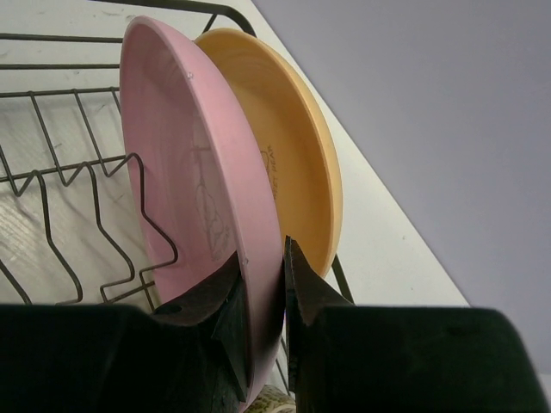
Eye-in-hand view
Say whether the spot at x=514, y=224 is located less than 0.9 m from the camera that shot this.

yes

The spot at x=160, y=291 is how far from the spot at x=368, y=89? A rough figure will do. Answer in a sentence.

The segment joining the spot at x=368, y=89 and the spot at x=160, y=291 has a length of 0.36 m.

Depth ordering question: the spot at x=260, y=21 in front of the spot at x=160, y=291 relative to the camera?

no

Tell me the distance between the spot at x=292, y=268 and the spot at x=514, y=224. A rough figure will do. Answer in a sentence.

The actual distance between the spot at x=292, y=268 and the spot at x=514, y=224 is close to 0.50 m.

Along the optical axis, what's the offset from the spot at x=292, y=268 to the spot at x=132, y=118? A rough figure will do. Answer in a sentence.

The additional distance from the camera to the spot at x=132, y=118, beyond the spot at x=292, y=268, is 0.12 m.

which is nearer, the spot at x=84, y=316 or the spot at x=368, y=89
Answer in a sentence.

Looking at the spot at x=84, y=316 and the spot at x=368, y=89, what sits nearer the lens is the spot at x=84, y=316.

What is the true 3D distance from the spot at x=132, y=118 to the spot at x=84, y=316? A rough figure will do. Answer in a sentence.

The distance from the spot at x=132, y=118 to the spot at x=84, y=316 is 0.22 m.

